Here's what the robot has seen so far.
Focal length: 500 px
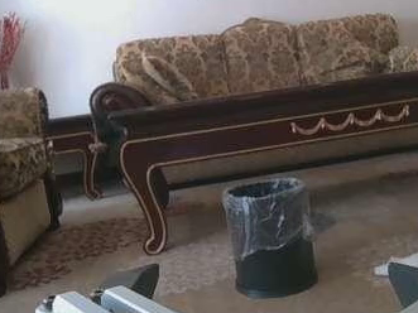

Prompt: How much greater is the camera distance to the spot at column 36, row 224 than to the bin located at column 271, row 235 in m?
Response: 0.85m.

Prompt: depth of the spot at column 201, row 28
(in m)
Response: 3.70m.

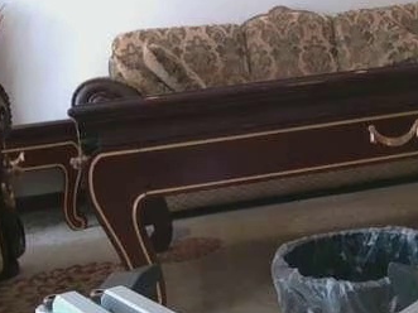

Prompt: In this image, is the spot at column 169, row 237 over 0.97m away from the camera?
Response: Yep.

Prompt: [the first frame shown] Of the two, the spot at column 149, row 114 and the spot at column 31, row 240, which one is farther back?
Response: The spot at column 31, row 240.

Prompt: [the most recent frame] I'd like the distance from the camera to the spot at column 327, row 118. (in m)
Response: 1.05m.

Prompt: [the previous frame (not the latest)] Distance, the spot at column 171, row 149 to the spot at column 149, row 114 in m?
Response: 0.16m.

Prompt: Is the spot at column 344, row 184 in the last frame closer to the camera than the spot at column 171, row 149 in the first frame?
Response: Nope.

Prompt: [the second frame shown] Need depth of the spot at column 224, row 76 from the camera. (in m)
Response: 2.72m.

